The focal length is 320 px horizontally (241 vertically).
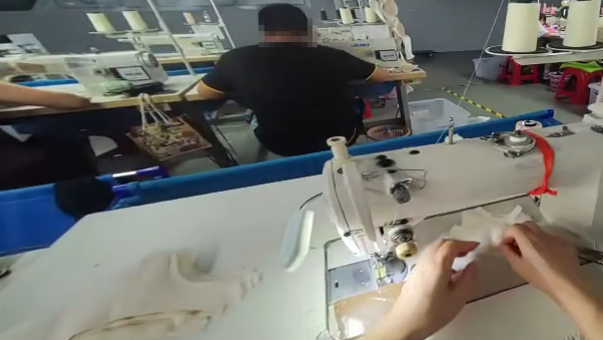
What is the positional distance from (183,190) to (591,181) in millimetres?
793

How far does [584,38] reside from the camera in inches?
15.68

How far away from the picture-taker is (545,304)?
36.9 centimetres

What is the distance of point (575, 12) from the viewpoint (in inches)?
15.06

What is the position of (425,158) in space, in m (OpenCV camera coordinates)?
(0.113, -0.013, 0.301)

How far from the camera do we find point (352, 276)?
451 millimetres

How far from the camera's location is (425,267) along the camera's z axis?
320 millimetres

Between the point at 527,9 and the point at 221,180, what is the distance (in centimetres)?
76.0

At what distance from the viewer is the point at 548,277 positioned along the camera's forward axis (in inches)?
11.13

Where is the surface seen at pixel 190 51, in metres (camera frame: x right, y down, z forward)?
(-0.861, -1.363, 3.356)

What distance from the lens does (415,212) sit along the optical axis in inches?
12.59

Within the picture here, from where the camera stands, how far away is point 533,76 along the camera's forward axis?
3.027 m

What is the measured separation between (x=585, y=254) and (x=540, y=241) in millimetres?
93

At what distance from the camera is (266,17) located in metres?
1.405

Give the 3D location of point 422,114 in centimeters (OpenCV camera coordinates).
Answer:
(83.1, -54.6, 226.9)
